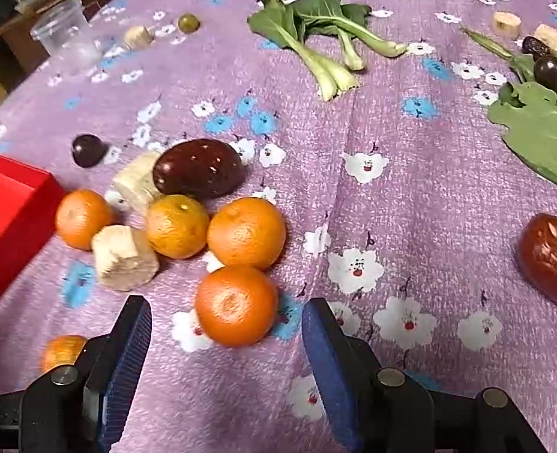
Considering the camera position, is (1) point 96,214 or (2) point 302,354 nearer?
(2) point 302,354

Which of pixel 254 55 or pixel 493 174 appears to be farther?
pixel 254 55

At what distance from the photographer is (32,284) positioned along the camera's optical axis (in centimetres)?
19.7

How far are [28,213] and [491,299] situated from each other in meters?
0.268

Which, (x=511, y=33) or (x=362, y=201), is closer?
(x=362, y=201)

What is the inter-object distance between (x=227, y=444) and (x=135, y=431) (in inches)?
1.71

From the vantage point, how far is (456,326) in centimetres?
14.3

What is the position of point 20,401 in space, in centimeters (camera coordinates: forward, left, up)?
(6.0, 5.5, -4.0)

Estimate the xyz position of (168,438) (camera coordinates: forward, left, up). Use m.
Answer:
(0.135, 0.044, -0.092)

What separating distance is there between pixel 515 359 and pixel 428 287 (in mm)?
54

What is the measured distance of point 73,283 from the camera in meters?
0.192

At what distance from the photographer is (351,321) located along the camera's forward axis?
0.155 meters

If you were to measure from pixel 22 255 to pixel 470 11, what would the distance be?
44.5 centimetres

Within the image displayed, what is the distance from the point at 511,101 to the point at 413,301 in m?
0.159

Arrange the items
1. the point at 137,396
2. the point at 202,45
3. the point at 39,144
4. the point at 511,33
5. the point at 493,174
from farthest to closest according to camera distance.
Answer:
the point at 202,45 → the point at 39,144 → the point at 511,33 → the point at 493,174 → the point at 137,396

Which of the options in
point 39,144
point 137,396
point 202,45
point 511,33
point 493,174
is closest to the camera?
point 137,396

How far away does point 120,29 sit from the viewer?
0.443 m

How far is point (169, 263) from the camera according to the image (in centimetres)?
19.1

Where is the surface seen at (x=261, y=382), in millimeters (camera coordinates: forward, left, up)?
(146, 6, -66)

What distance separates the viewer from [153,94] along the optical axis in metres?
0.301

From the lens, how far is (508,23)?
245 mm

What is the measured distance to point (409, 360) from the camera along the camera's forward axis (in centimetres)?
13.9

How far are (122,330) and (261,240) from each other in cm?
8.0
